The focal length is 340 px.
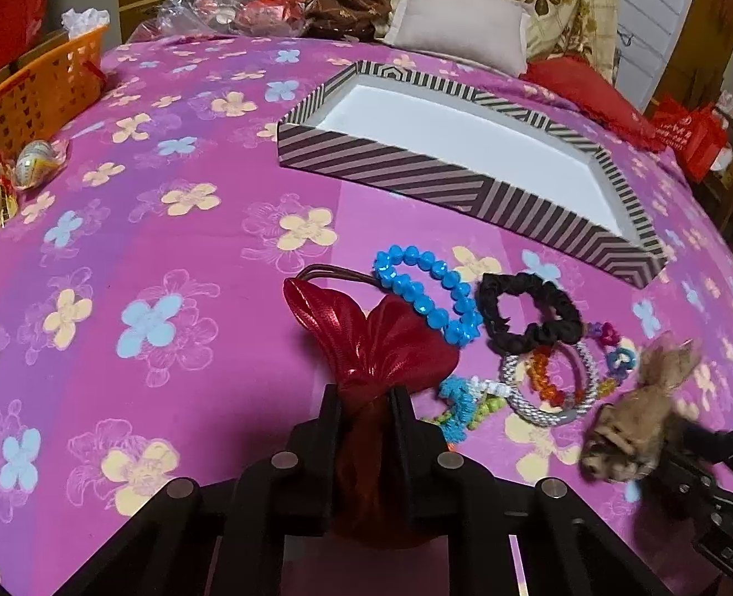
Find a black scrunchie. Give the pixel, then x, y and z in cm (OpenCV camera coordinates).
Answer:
[529, 314], at (9.8, 0.9, 19.0)

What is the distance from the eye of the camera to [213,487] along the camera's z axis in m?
0.07

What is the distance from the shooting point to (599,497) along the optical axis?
0.12m

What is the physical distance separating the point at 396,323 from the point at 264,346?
0.06 m

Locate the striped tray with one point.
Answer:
(424, 175)

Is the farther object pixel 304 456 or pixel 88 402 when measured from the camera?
pixel 88 402

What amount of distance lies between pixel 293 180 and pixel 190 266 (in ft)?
0.33

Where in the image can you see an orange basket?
(20,103)

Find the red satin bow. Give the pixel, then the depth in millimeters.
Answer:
(368,342), 137 millimeters

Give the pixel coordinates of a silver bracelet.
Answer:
[545, 417]

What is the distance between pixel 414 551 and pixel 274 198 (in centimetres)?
21.5

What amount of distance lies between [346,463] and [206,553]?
0.05 metres

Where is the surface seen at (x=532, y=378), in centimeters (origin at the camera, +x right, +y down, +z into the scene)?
(8.7, 4.1, 16.0)

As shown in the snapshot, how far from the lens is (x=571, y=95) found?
0.61 m

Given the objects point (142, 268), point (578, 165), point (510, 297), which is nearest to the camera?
point (142, 268)

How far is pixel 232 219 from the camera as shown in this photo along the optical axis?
0.652 ft

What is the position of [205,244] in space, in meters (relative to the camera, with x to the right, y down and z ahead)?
(-0.095, -0.032, 0.184)

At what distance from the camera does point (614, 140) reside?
533mm

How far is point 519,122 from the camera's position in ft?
1.16

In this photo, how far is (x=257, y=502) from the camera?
60 millimetres

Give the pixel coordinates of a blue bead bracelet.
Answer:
[424, 292]

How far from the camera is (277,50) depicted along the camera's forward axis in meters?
0.45

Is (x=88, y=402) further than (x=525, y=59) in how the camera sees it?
No
